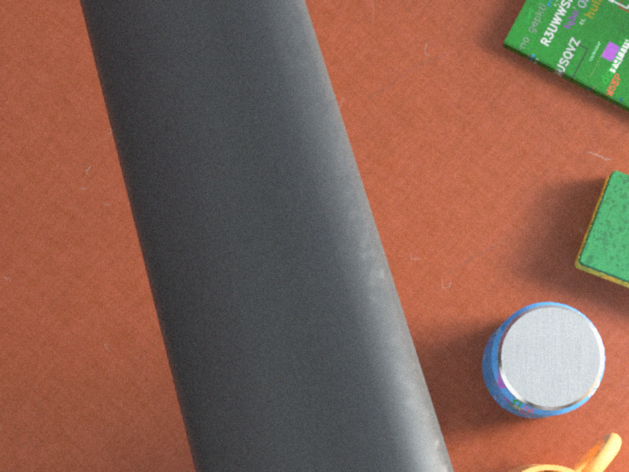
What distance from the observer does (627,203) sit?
133.7 cm

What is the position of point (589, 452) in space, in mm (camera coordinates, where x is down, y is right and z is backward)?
(140, 177, -1319)

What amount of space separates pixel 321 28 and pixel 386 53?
4.7cm

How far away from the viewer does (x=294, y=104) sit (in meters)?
0.604

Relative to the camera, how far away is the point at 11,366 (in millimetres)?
1366

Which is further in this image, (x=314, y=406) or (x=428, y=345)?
(x=428, y=345)

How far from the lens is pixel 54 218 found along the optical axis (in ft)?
4.513

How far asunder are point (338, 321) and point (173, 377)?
0.059m

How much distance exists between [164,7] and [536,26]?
2.545 ft

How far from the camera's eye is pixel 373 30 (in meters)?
1.384

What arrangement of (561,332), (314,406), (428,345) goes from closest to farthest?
1. (314,406)
2. (561,332)
3. (428,345)

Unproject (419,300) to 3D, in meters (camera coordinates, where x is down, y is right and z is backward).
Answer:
(0.043, 0.070, -1.364)

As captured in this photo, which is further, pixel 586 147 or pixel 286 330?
pixel 586 147

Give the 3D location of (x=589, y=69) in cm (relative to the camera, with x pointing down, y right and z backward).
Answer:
(-11.1, 18.3, -136.3)

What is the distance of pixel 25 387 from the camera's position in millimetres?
1364

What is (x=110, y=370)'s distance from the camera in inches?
53.69

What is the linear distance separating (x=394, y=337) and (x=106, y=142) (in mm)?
828

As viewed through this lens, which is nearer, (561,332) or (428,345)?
(561,332)

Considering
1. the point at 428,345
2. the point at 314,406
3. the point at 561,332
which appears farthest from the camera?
the point at 428,345

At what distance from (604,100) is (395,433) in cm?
85.6

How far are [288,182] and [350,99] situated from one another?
2.616 feet

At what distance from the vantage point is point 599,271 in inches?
52.66

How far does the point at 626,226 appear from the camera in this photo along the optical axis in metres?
1.336
